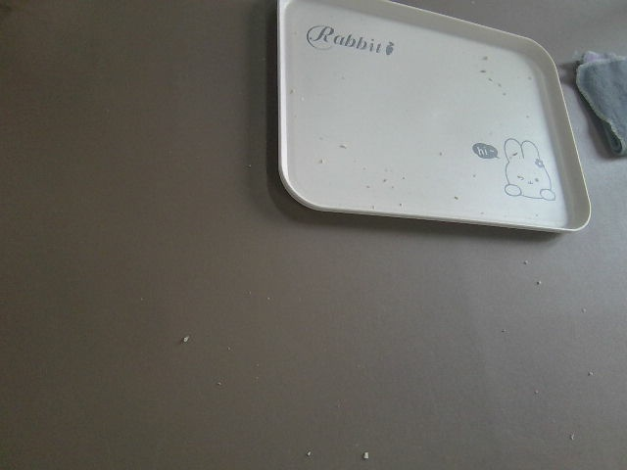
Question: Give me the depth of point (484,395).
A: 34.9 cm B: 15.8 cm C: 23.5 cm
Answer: A

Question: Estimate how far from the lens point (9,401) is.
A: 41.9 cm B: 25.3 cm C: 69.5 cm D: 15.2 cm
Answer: B

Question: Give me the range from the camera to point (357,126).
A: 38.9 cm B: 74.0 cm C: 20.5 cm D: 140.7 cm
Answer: A

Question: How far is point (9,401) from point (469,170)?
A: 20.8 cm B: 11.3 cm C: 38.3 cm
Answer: C

